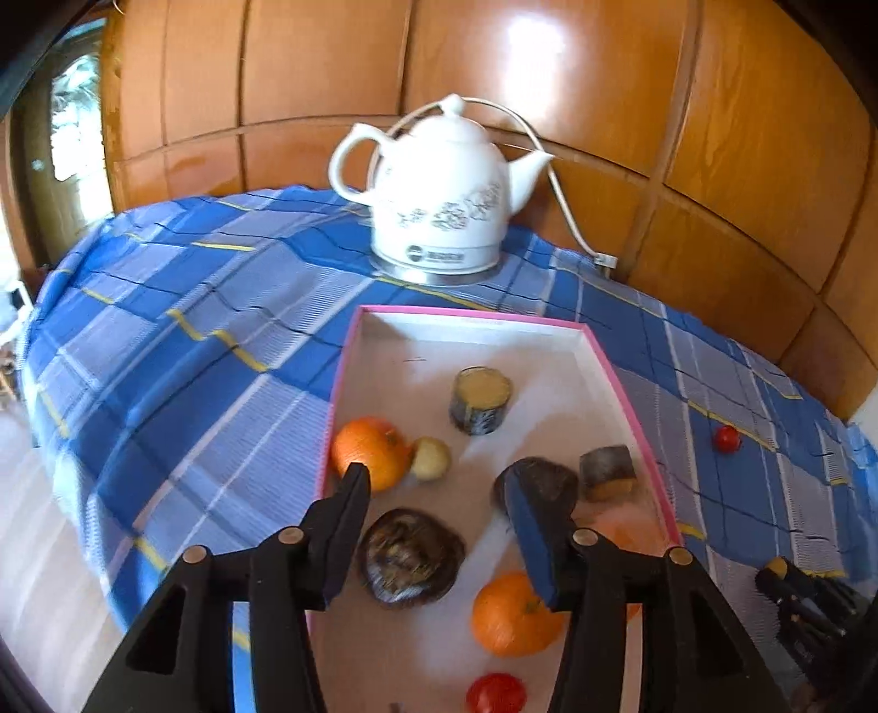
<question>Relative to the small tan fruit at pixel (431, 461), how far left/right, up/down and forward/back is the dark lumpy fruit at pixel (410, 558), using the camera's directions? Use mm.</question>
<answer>9 to the left / 34 down / 43 back</answer>
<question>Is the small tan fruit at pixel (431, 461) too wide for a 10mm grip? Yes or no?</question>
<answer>Yes.</answer>
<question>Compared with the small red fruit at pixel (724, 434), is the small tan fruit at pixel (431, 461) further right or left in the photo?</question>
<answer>left</answer>
